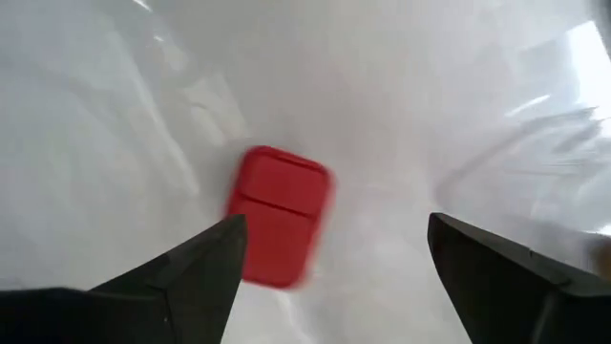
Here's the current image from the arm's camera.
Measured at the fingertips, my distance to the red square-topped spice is 0.047 m.
